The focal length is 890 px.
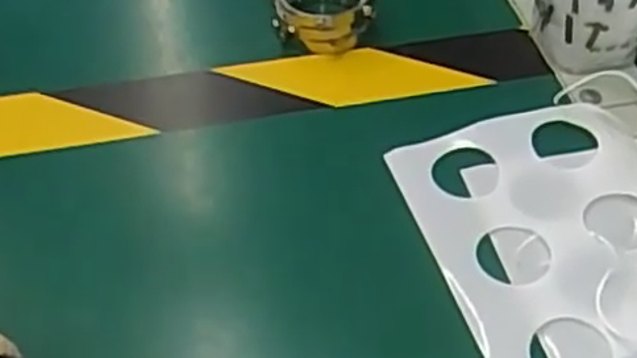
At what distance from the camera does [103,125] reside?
39.8cm

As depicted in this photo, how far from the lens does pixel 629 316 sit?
32.1 centimetres

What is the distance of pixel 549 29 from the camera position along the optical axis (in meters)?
0.420

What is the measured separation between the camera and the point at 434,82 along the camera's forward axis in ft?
1.389

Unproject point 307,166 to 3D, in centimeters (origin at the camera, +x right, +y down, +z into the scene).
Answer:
(-0.5, -0.6, 39.3)

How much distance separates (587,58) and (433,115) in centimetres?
8.1

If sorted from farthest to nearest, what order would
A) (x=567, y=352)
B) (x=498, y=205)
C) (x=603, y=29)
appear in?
(x=603, y=29), (x=498, y=205), (x=567, y=352)

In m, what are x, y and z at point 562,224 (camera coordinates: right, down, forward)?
(0.097, 0.018, 0.353)

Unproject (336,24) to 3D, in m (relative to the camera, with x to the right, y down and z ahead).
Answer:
(0.009, -0.074, 0.424)

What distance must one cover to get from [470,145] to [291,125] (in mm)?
81

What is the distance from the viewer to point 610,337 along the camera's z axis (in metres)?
0.315

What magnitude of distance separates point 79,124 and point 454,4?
303mm

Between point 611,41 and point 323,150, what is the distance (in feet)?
0.475

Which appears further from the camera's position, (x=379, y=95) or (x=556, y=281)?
(x=379, y=95)

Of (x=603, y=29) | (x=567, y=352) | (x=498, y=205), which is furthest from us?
(x=603, y=29)

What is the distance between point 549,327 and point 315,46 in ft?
0.598

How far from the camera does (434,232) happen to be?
1.168ft

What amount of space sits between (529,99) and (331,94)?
3.65 inches

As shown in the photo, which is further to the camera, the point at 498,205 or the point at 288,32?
the point at 288,32

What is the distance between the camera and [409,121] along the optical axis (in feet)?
1.317

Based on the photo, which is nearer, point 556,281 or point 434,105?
point 556,281

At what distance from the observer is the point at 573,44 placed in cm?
41.1

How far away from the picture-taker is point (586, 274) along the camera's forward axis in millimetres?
333
